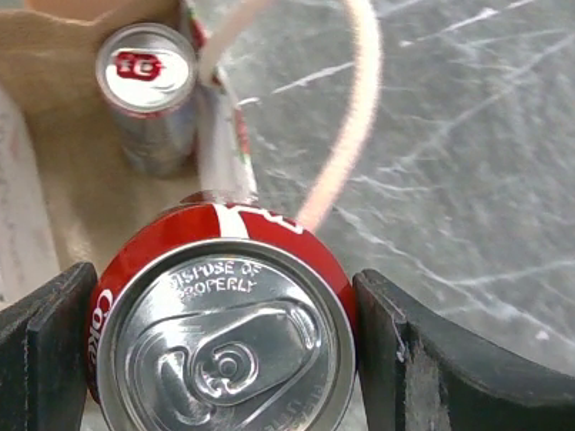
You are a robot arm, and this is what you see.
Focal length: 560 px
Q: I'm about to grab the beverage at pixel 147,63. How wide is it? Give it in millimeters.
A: 47 millimeters.
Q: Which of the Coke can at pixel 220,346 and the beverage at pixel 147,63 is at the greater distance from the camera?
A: The beverage.
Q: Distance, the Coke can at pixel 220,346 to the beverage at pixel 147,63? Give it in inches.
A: 8.5 inches.
